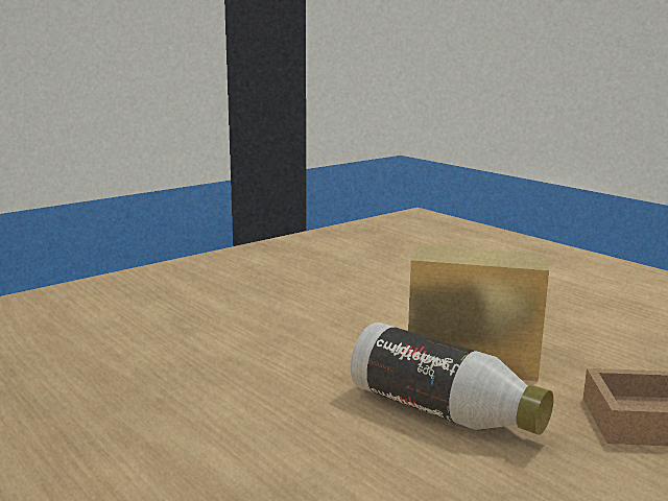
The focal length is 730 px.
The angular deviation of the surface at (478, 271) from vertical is 0 deg.
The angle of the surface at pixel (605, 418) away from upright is 1 deg.
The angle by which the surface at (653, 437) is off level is 90 deg.
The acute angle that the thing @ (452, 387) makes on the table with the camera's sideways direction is 38 deg.
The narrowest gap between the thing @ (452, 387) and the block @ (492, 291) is 1.9 cm.
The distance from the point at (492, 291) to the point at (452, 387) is 10.5 cm.
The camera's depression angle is 17 deg.
